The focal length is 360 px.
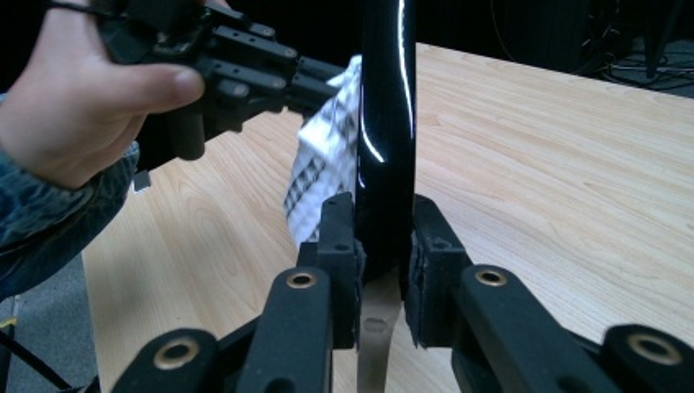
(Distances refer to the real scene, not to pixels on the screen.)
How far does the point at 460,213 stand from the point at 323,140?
0.596ft

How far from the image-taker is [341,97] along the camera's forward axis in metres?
0.192

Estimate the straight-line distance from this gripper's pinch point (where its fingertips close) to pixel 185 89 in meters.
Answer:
0.129

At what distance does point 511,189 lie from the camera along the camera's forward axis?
1.088 ft

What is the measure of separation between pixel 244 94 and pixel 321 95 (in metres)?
0.043

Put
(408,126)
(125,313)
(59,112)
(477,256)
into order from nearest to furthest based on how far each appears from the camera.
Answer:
(408,126) < (59,112) < (477,256) < (125,313)

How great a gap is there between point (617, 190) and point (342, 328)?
1.076 ft

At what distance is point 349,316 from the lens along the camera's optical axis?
0.077 m

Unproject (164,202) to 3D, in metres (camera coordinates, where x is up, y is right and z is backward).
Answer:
(-0.007, -0.223, -0.435)

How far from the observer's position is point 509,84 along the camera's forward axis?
1.542 ft

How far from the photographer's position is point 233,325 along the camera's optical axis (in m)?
0.286

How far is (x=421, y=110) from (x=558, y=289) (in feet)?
0.930

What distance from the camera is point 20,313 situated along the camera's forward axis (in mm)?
1220

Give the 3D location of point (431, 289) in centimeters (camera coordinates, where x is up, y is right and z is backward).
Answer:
(-2.0, 1.8, -7.7)

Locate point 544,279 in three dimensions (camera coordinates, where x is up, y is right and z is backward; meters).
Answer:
(-0.061, 0.145, -0.260)

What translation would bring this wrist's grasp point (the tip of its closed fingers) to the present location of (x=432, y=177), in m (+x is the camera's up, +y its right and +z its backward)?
(0.026, 0.080, -0.253)

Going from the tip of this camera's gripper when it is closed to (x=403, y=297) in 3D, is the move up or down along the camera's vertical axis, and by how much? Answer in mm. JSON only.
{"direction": "down", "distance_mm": 19}

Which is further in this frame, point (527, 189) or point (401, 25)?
point (527, 189)

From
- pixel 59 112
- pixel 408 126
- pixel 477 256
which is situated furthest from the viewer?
pixel 477 256

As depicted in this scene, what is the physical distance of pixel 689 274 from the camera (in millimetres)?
241

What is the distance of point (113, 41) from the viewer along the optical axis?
0.593ft

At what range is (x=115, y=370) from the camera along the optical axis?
0.910 ft

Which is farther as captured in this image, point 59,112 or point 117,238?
point 117,238

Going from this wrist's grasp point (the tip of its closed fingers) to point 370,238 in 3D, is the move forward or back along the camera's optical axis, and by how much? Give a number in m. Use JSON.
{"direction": "back", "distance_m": 0.027}

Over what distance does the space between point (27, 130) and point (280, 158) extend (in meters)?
0.276

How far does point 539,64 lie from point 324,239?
1664 millimetres

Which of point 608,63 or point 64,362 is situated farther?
point 608,63
